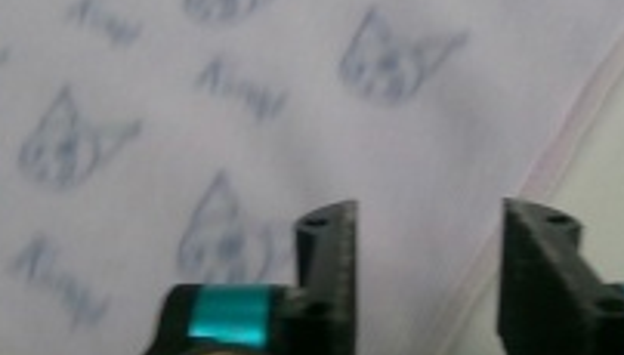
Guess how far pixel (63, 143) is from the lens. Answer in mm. 175
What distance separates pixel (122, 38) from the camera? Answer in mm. 190
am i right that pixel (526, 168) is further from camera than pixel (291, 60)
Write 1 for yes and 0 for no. 0
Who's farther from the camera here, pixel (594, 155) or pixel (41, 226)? pixel (41, 226)
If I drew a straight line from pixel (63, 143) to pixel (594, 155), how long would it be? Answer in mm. 128
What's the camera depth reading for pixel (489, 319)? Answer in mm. 128
